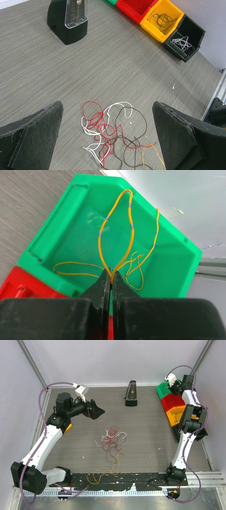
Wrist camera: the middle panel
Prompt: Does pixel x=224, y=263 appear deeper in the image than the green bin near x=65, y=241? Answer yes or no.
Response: Yes

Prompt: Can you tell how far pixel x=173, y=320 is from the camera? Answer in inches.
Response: 1.2

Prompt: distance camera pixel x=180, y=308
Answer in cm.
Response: 3.3

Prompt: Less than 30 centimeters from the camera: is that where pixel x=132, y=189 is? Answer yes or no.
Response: Yes

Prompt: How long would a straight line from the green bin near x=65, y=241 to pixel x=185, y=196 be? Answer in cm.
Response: 17.9

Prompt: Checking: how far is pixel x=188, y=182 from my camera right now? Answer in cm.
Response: 19.9

